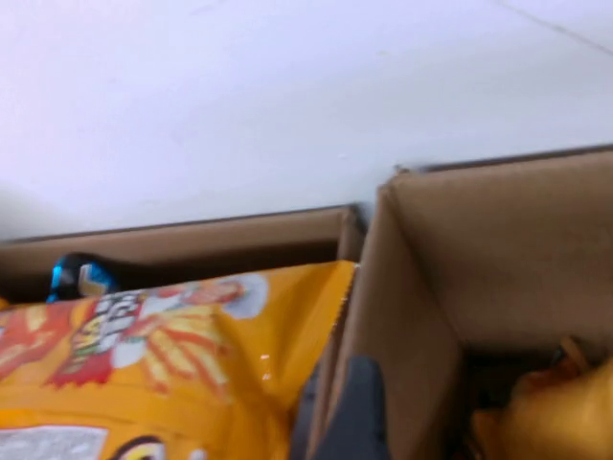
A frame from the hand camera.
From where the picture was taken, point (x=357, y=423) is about 3.5 inches away.
